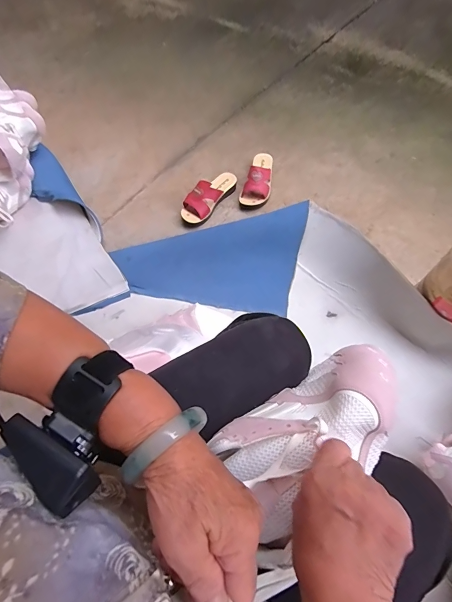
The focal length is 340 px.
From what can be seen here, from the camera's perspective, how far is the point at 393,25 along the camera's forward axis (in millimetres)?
1524

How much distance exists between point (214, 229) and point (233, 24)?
123.7cm

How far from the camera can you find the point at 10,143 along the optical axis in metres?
0.916

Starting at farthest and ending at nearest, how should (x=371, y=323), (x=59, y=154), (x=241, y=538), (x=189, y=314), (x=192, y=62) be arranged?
(x=192, y=62) > (x=59, y=154) > (x=371, y=323) > (x=189, y=314) > (x=241, y=538)

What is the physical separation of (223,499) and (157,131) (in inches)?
50.45

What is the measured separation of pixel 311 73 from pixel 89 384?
154.8 cm

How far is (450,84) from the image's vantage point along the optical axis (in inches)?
50.98

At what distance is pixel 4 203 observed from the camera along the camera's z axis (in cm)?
100.1

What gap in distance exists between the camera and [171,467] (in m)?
0.201

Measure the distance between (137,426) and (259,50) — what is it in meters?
1.706

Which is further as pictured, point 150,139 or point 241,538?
point 150,139

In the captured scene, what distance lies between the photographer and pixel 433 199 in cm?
101.8

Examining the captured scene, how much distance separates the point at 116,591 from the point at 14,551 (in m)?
0.058

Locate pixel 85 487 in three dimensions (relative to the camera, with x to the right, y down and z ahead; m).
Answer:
(-0.088, 0.117, 0.213)

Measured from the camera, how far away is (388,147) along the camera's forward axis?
1.115 meters

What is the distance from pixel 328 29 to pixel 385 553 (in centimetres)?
190.2

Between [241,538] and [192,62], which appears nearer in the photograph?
[241,538]

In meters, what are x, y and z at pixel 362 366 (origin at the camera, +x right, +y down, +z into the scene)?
(0.134, 0.065, 0.332)

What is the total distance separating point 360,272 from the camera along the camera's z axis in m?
0.868

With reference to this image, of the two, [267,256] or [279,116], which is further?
[279,116]

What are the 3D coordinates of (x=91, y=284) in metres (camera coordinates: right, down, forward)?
(-0.361, -0.044, 0.910)

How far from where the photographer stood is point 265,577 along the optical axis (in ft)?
0.986

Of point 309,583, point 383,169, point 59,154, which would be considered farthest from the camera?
point 59,154
